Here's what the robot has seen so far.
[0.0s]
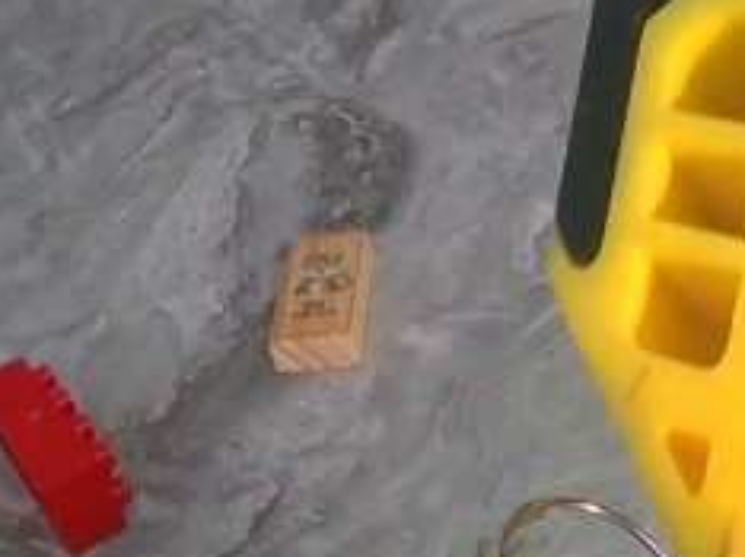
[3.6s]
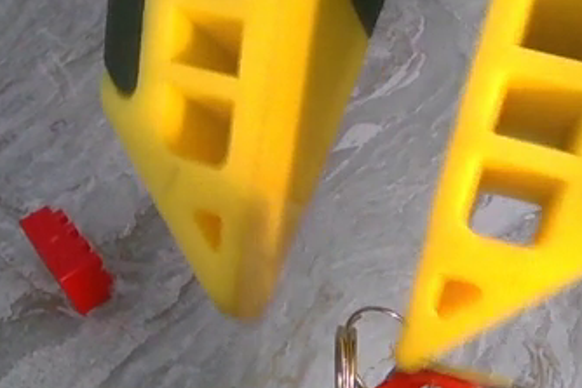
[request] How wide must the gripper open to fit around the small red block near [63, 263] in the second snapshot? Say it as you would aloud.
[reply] Three centimetres.
